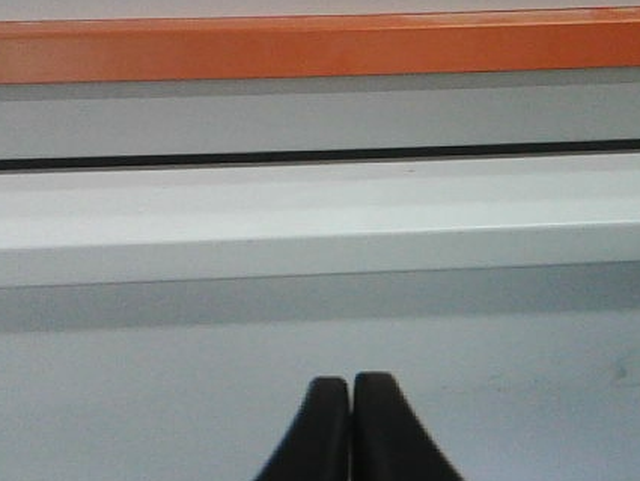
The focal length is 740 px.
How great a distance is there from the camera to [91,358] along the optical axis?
1.104ft

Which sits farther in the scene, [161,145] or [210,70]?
[161,145]

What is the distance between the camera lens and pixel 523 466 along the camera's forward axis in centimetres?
38.0

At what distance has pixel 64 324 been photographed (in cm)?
32.7

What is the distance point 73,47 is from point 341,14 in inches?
4.48

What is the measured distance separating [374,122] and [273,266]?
86 millimetres

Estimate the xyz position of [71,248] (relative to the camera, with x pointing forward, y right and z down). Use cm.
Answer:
(30.3, -10.0, 0.3)

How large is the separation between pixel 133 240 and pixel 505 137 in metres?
0.18

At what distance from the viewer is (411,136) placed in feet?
1.15

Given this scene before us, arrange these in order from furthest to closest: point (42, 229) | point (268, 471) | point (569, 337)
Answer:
point (569, 337), point (42, 229), point (268, 471)

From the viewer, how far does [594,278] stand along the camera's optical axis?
0.33 metres

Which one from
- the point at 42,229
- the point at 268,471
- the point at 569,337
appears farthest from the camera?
the point at 569,337

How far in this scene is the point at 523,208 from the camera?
31.6 cm

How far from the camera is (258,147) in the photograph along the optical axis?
0.35 m

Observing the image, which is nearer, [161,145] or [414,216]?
[414,216]

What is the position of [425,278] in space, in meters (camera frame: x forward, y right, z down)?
(0.326, 0.047, 0.017)

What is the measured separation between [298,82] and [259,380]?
0.454ft

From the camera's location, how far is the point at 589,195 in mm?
323

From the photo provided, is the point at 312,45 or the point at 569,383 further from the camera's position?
the point at 569,383

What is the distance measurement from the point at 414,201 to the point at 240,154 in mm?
90

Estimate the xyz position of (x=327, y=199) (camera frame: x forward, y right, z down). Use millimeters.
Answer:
(320, 3, -18)

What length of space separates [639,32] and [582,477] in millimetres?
226

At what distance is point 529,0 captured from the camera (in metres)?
0.32
